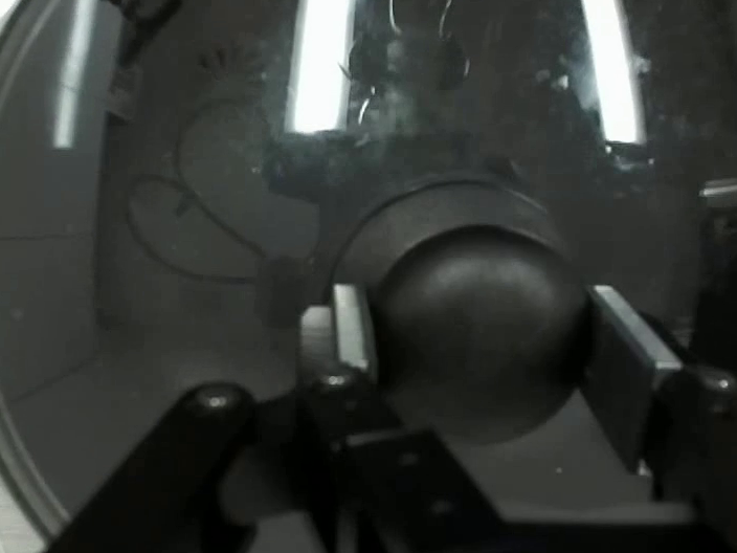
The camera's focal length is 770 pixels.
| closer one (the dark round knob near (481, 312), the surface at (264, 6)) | the dark round knob near (481, 312) |
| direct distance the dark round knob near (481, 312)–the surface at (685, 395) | 39 mm |
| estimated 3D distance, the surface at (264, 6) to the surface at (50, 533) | 148 mm |
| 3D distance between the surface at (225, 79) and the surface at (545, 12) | 79 mm |
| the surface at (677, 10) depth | 191 mm |
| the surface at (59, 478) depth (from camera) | 203 mm |
